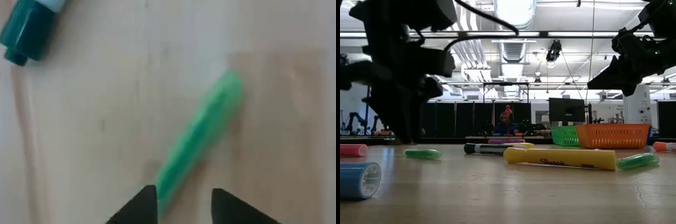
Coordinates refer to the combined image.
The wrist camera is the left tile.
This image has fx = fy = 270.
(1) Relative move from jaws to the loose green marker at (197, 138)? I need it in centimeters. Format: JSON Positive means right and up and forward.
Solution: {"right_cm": 0.6, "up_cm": 1.8, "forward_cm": 2.5}
